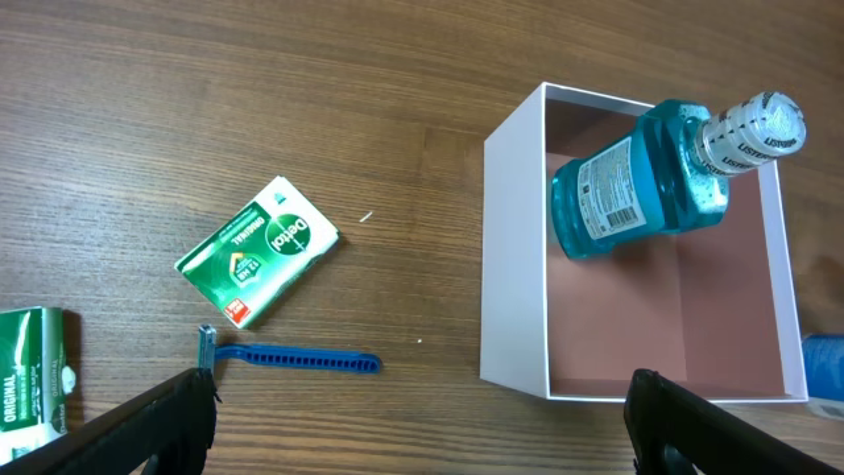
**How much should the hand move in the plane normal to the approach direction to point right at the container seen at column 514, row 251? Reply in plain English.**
In the gripper's own frame, pointing the fingers straight at the container seen at column 514, row 251 calls for a shift of 0.061 m right and 0.058 m down.

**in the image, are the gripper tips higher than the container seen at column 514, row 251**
No.

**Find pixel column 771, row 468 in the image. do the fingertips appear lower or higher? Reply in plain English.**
In the image, the fingertips appear higher than pixel column 771, row 468.

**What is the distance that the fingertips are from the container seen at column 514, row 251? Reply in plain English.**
Distance from the claw tips to the container seen at column 514, row 251 is estimated at 0.195 m.

